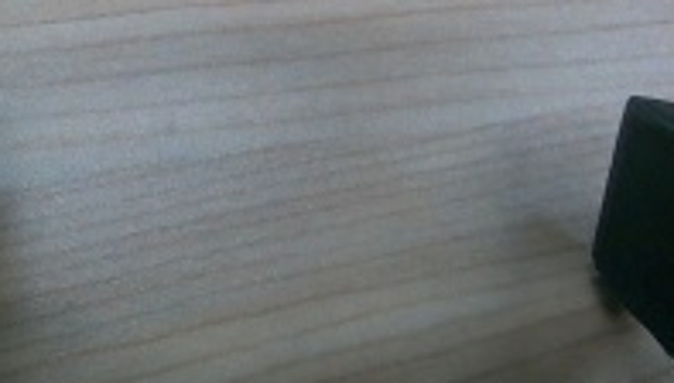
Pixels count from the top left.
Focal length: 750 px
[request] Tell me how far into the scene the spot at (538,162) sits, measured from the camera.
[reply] 11.2 centimeters.
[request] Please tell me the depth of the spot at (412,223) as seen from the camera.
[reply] 10.5 centimeters.
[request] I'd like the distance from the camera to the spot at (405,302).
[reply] 10.2 centimeters.
